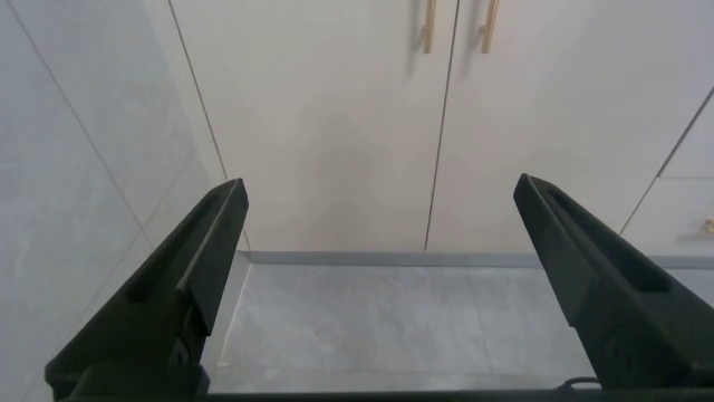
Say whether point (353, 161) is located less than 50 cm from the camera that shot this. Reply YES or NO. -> NO.
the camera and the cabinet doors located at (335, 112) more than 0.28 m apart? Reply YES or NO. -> YES.
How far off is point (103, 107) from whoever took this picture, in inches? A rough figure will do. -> 15 in.
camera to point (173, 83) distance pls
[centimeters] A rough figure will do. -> That's 52 cm.
